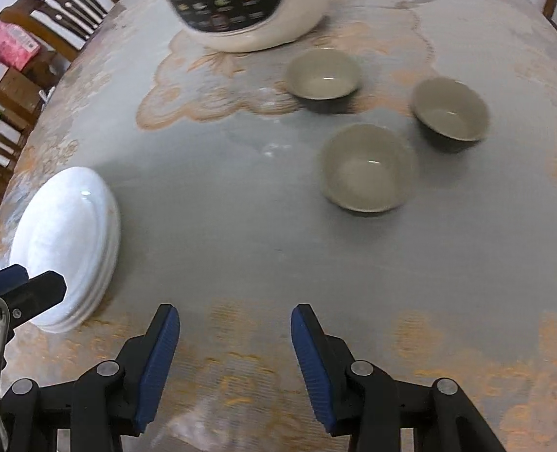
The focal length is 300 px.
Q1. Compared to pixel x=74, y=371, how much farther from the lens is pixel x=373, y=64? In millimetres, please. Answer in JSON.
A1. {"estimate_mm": 45}

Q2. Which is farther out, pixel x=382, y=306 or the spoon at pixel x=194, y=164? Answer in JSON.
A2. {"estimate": null}

